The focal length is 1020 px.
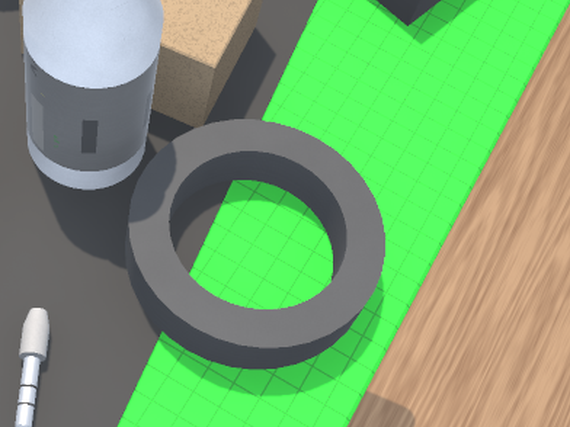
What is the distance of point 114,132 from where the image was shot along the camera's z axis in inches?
16.29

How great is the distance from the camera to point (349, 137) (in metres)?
0.492

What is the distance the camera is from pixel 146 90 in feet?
1.335

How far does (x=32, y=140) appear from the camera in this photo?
1.425ft

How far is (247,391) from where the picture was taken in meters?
0.417

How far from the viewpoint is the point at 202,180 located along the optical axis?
0.452 m

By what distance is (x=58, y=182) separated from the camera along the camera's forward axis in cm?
44.5

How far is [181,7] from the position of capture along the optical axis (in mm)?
446
